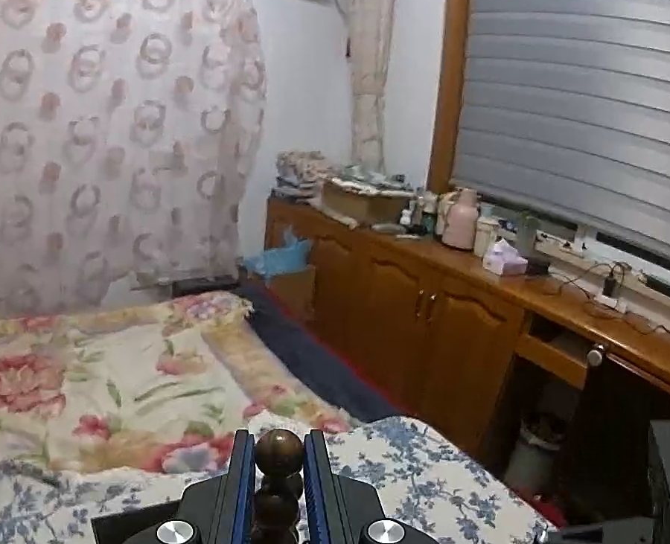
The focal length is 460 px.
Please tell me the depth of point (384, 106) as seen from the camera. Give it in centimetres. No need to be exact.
226 centimetres

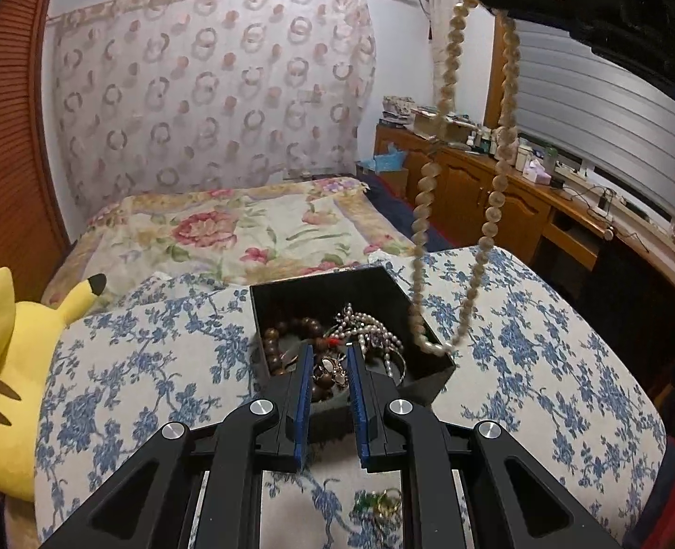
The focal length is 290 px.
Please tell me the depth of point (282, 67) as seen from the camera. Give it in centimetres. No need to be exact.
155 centimetres

